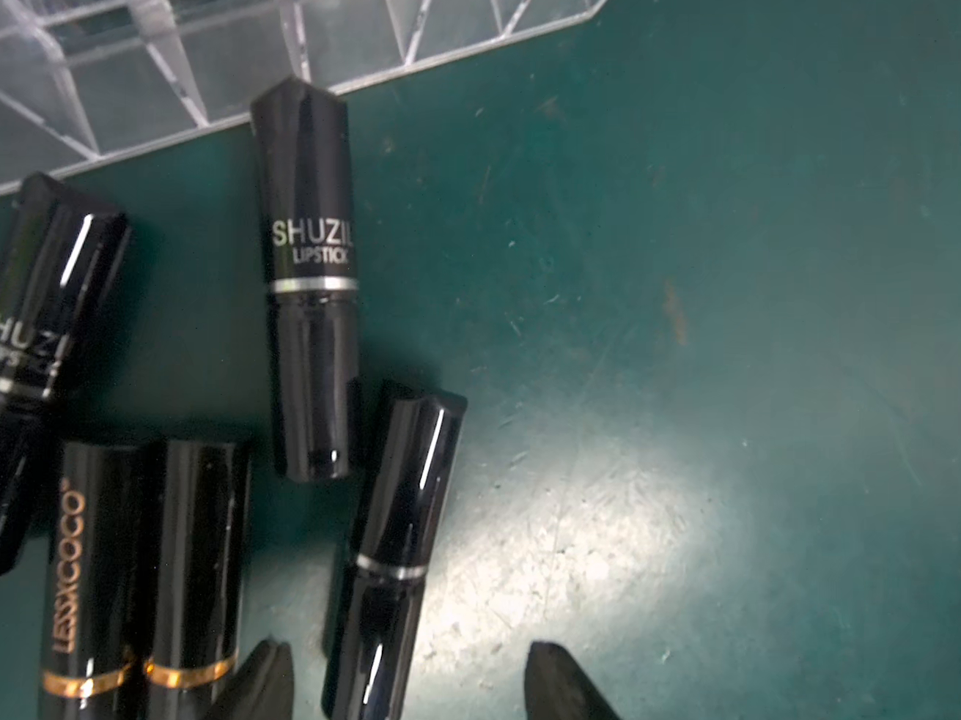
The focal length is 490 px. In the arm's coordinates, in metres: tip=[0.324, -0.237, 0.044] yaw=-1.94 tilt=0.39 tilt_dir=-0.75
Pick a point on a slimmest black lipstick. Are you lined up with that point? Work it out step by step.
Slimmest black lipstick: pixel (392, 546)
Going straight down, the gripper lands at: (400, 627)
Error right in the image ~ -0.001 m
Error up in the image ~ 0.018 m
Image right, in the arm's axes = (cos(yaw), sin(yaw)) = (cos(-1.94), sin(-1.94)) = (-0.361, -0.933)
Image up, in the arm's axes = (-sin(yaw), cos(yaw)) = (0.933, -0.361)
Move = error right * image right + error up * image up = -0.001 * (-0.361, -0.933) + 0.018 * (0.933, -0.361) = (0.017, -0.006) m
Goal = tip + move = (0.324, -0.237) + (0.017, -0.006) = (0.341, -0.243) m
Distance to move = sqrt(0.017**2 + (-0.006)**2) = 0.018 m
Lined up (within 0.02 m)? 0.018 < 0.02, so yes
